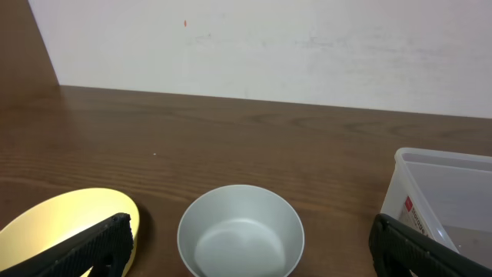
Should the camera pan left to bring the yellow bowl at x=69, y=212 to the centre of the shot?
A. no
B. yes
B
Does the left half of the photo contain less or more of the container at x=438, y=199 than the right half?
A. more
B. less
B
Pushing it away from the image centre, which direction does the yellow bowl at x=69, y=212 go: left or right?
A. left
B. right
A
